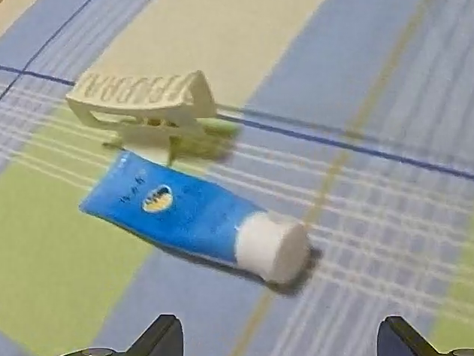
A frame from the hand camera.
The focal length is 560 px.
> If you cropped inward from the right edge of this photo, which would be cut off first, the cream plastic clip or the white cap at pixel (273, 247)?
The white cap.
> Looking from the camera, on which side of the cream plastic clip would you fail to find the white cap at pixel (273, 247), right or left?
Left.
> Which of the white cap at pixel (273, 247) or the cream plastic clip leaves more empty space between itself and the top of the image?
The white cap.
